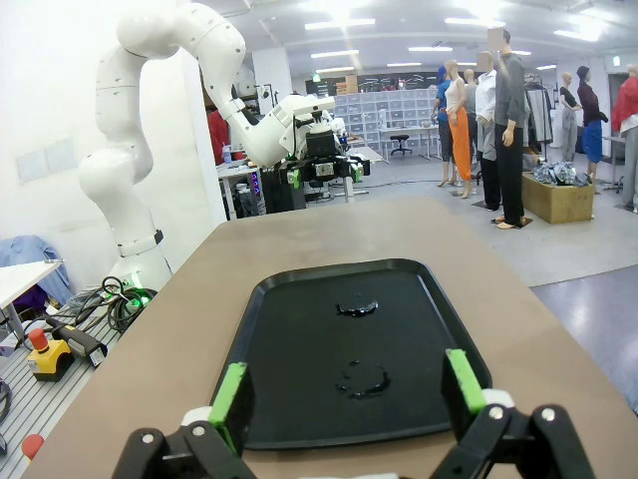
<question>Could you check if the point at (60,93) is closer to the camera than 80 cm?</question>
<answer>No.</answer>
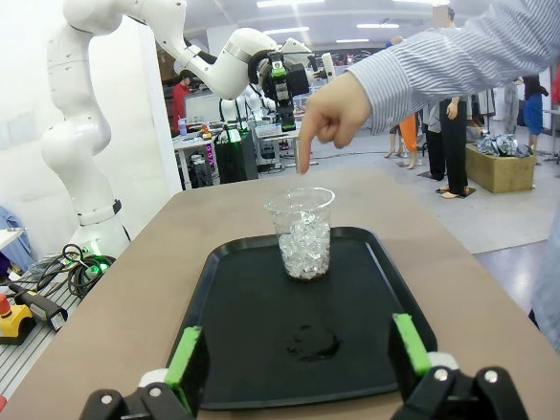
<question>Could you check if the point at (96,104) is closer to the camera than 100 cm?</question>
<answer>Yes.</answer>
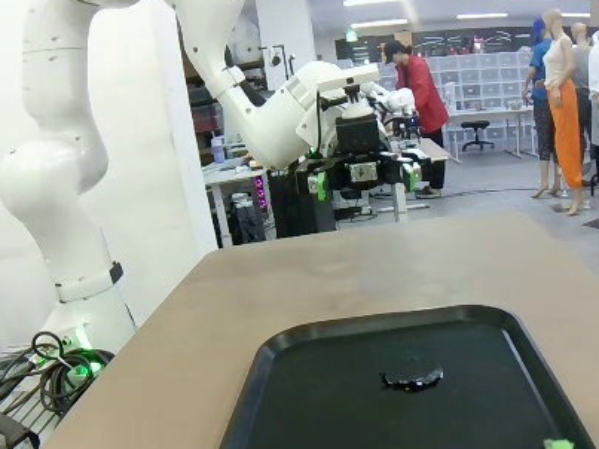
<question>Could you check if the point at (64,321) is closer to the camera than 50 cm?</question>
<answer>No.</answer>
